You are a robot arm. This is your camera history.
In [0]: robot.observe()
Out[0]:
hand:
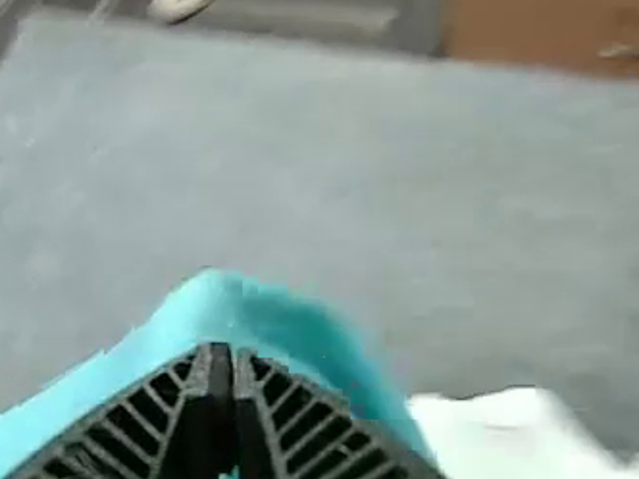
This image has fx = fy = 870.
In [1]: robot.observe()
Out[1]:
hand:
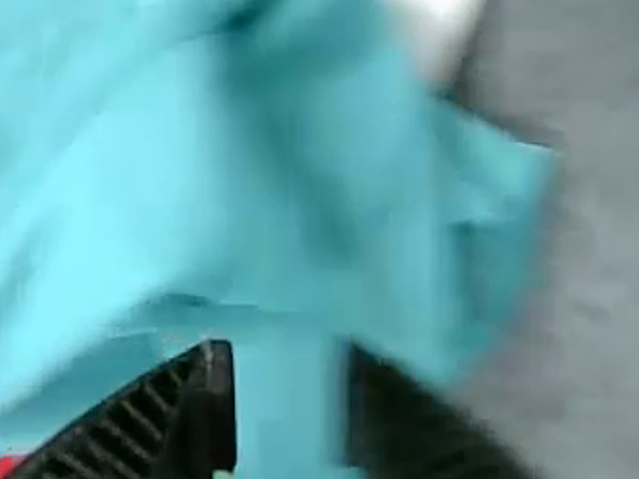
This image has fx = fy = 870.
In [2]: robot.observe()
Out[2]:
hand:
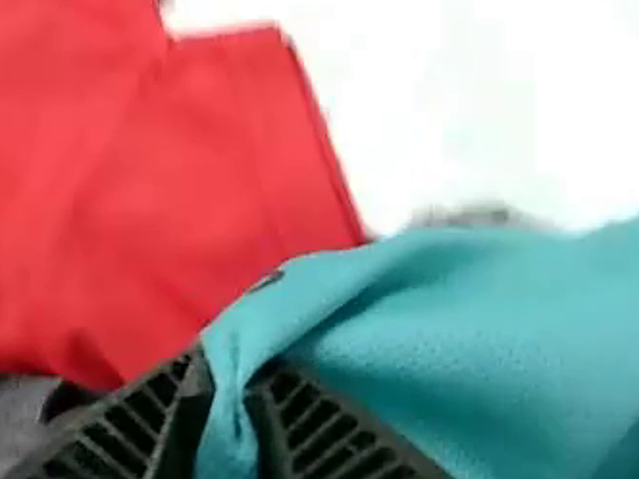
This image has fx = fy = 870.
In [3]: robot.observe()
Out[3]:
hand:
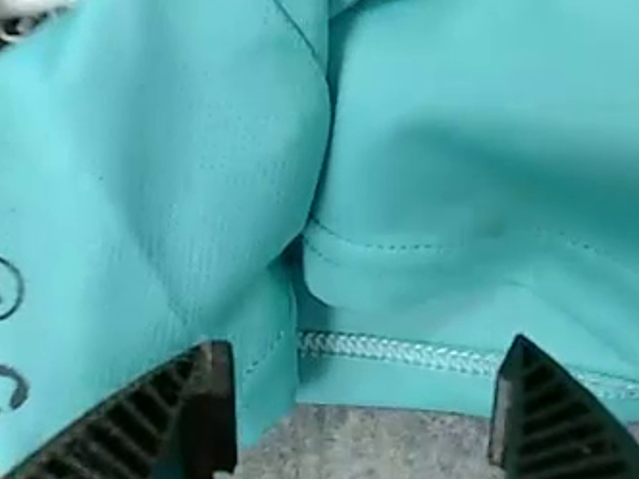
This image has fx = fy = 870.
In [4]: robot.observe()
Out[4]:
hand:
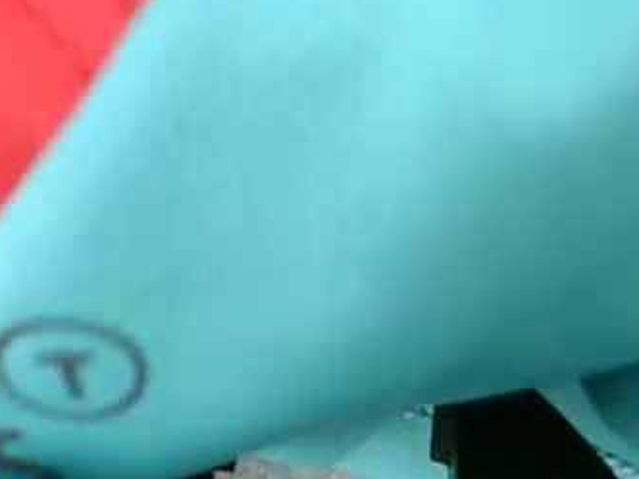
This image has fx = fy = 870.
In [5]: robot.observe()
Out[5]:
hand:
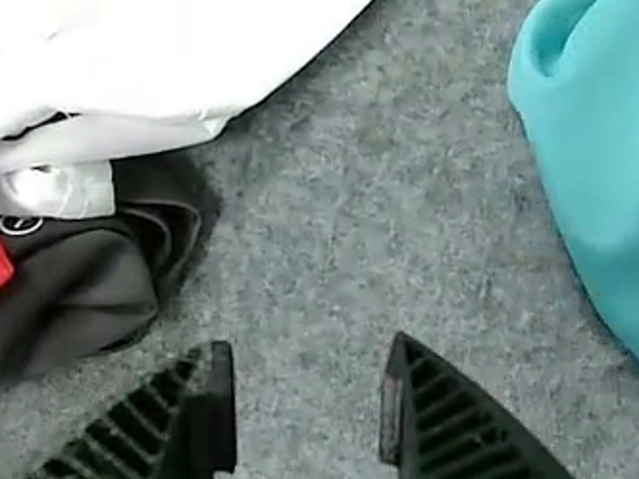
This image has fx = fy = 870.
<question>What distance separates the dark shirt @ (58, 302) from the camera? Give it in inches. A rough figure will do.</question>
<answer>Roughly 10 in.</answer>
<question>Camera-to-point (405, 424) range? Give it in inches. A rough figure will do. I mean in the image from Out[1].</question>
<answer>Roughly 4 in.</answer>
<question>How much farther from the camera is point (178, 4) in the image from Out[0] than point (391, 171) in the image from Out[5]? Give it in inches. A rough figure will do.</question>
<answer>53 in.</answer>
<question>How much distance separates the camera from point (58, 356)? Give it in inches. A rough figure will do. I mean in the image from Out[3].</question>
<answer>Roughly 6 in.</answer>
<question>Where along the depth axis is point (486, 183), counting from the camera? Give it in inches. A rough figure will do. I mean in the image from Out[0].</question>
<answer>Roughly 17 in.</answer>
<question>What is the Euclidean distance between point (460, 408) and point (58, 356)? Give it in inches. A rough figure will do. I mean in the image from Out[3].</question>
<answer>Roughly 4 in.</answer>
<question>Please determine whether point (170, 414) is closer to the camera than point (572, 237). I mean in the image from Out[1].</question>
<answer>Yes.</answer>
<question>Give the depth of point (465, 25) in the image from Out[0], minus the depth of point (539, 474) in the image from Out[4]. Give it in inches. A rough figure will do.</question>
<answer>45 in.</answer>
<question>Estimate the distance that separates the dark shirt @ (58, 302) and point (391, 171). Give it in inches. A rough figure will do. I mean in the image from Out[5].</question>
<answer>Roughly 4 in.</answer>
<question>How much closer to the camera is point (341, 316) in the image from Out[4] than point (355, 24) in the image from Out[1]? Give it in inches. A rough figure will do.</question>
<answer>6 in.</answer>
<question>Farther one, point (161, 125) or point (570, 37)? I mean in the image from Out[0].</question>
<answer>Point (570, 37).</answer>
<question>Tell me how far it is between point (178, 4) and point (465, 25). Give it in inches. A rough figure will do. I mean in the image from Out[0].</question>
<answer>Roughly 24 in.</answer>
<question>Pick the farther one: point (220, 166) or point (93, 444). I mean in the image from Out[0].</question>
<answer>Point (220, 166).</answer>
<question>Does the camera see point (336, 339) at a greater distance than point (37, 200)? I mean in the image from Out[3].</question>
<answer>Yes.</answer>
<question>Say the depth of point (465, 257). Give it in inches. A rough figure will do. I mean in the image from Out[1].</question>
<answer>Roughly 9 in.</answer>
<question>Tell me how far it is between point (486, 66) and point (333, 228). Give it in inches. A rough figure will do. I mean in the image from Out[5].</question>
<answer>Roughly 3 in.</answer>
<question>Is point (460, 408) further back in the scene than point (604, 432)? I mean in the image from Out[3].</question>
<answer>Yes.</answer>
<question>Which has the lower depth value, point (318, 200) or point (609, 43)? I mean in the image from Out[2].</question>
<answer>Point (318, 200).</answer>
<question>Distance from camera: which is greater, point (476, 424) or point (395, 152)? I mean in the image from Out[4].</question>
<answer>Point (476, 424).</answer>
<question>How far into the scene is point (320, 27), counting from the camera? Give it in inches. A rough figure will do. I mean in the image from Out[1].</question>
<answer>Roughly 9 in.</answer>
